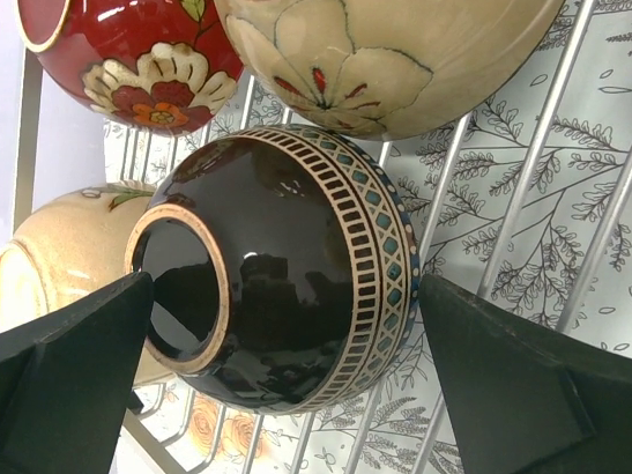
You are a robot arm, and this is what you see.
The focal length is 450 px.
Q: Please tell me the depth of the point at (177, 279) as seen from the camera. Reply in plain English.
A: It's roughly 13.7 cm from the lens.
Q: If I drew a straight line from the point at (143, 111) to the point at (482, 402), how long would it be? Reply in plain English.
A: Approximately 16.7 cm.
Q: How far is the point at (44, 54) from me, looking through this camera? Reply in plain English.
A: Estimated at 17.3 cm.
Q: Guess how far the point at (590, 7) is from the lens. Reply in plain English.
A: That's 12.0 cm.
Q: Say the depth of the point at (398, 413). Reply in plain English.
A: Roughly 21.2 cm.
Q: Which one is farther, camera-wise: the point at (143, 111) or the point at (482, 402)? Reply in plain English.
A: The point at (143, 111), I'd say.
Q: If I drew a straight line from the point at (177, 279) to the point at (0, 436), how long would it be? Reply in plain English.
A: Straight line: 7.1 cm.
